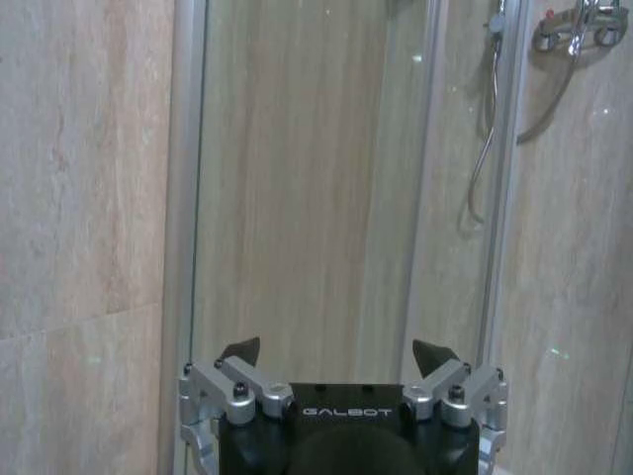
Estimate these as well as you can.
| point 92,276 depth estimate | 483 millimetres |
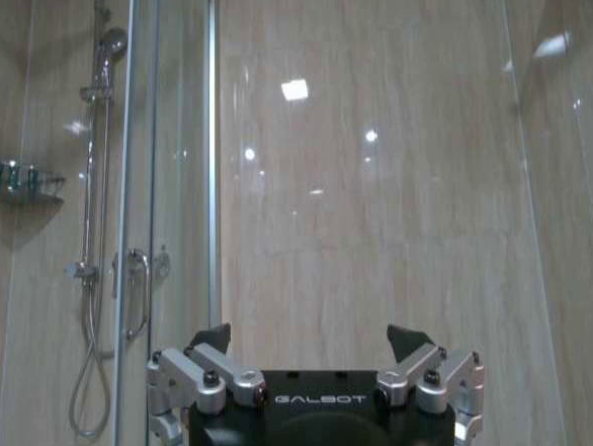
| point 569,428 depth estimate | 955 millimetres |
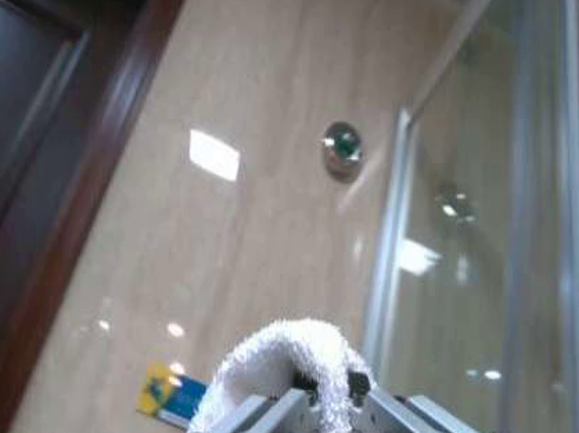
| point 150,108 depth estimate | 887 millimetres |
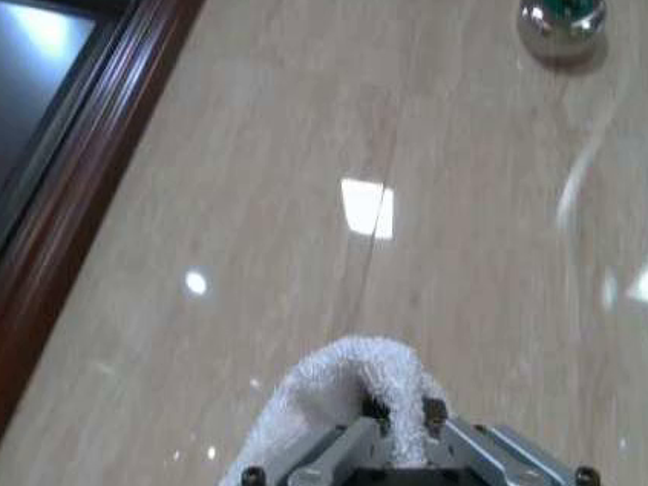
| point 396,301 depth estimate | 415 millimetres |
